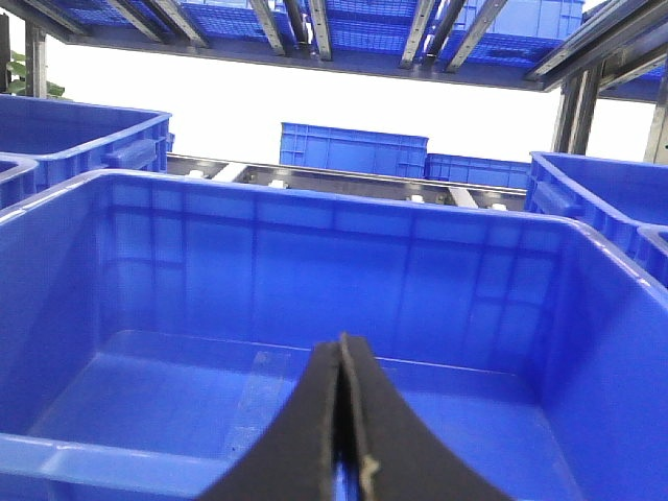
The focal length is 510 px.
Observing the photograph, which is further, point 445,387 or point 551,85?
point 551,85

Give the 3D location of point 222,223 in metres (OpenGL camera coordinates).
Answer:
(-0.096, 0.013, -0.459)

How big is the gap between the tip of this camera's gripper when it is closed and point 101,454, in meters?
0.15

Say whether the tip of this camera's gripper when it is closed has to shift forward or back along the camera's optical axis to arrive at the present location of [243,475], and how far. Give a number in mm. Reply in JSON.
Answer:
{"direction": "back", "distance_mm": 49}

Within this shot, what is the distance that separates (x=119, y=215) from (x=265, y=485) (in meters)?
0.44

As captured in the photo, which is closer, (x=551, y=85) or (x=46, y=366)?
(x=46, y=366)

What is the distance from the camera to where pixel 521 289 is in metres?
0.47

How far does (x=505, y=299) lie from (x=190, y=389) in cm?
28.9

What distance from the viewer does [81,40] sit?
2060 mm

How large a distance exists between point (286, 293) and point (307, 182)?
676 mm

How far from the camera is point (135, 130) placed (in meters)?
0.64

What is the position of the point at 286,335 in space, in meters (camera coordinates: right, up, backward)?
(-0.043, -0.094, -0.497)

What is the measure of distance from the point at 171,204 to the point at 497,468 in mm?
342

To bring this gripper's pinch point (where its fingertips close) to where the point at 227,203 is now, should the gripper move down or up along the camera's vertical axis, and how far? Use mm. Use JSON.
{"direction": "up", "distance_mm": 63}

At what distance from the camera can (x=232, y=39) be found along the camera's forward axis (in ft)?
6.69

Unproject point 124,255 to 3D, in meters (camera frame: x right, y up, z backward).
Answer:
(-0.189, -0.015, -0.474)

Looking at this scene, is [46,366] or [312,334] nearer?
[46,366]

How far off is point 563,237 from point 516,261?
0.141 feet

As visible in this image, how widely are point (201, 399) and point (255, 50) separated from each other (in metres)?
1.86

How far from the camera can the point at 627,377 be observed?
0.33 metres

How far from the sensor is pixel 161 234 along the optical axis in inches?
18.41

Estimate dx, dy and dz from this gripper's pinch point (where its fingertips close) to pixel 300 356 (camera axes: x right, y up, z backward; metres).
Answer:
(-0.032, -0.081, -0.377)

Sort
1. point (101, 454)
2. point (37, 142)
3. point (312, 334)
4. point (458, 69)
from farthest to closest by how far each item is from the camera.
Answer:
point (458, 69), point (37, 142), point (312, 334), point (101, 454)

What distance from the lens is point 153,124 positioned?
0.69m

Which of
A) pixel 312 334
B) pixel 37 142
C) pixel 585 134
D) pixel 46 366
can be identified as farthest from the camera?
pixel 585 134

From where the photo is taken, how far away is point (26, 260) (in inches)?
13.85

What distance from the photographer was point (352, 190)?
113.6cm
